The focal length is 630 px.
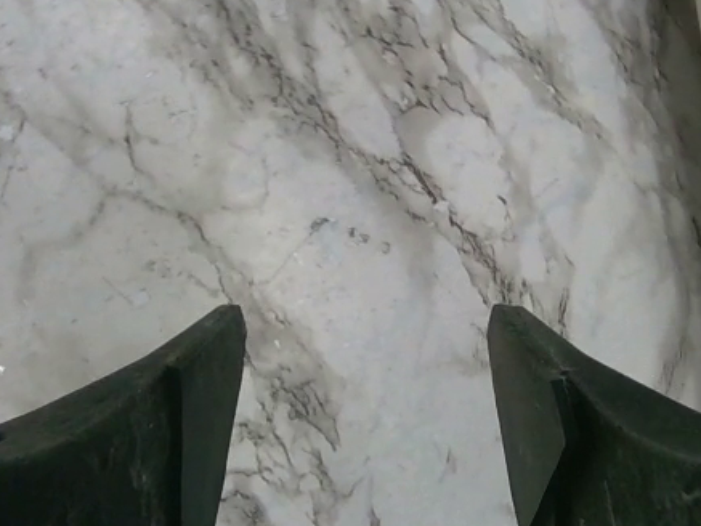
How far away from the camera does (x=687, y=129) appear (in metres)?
0.372

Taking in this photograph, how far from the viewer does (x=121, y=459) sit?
8.3cm

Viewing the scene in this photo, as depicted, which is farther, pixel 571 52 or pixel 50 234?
pixel 571 52

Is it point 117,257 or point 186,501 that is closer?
point 186,501

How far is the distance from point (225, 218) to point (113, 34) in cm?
8.7

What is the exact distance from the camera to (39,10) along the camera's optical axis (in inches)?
9.77

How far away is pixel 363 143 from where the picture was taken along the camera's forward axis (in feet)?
0.986

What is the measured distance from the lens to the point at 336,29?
289 mm

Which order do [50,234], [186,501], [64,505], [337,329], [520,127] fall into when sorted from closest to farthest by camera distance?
[64,505] → [186,501] → [50,234] → [337,329] → [520,127]

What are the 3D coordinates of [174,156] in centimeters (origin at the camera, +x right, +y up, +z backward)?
(-7.4, 4.5, -27.2)

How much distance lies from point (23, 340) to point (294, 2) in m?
0.183

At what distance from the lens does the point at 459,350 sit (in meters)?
0.333

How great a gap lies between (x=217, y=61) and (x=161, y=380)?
0.670 feet

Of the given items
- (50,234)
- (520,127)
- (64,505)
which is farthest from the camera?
(520,127)

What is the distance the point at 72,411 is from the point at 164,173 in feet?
0.642

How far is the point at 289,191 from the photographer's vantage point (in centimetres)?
29.1

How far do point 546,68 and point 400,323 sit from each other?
0.519ft

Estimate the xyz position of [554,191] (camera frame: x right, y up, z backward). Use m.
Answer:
(0.113, 0.040, -0.342)

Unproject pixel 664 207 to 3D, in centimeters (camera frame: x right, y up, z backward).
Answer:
(19.3, 3.4, -37.2)

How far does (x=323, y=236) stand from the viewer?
29.9 centimetres

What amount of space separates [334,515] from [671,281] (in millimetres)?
245

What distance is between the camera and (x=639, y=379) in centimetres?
38.0

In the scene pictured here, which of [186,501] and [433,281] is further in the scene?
[433,281]
